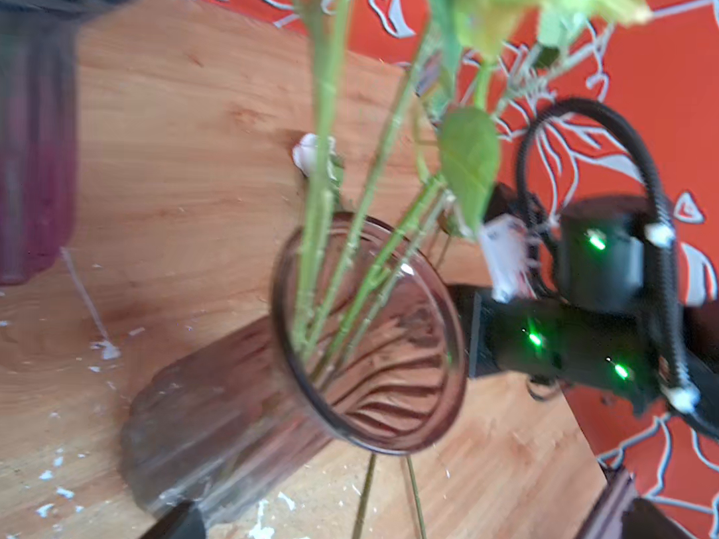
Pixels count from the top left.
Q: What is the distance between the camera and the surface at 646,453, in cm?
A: 63.6
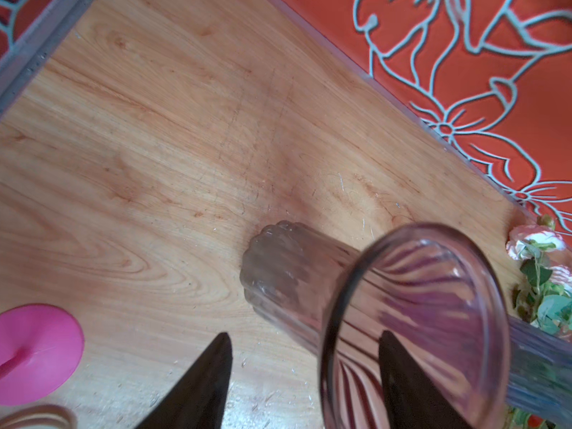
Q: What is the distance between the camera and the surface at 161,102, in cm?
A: 26.5
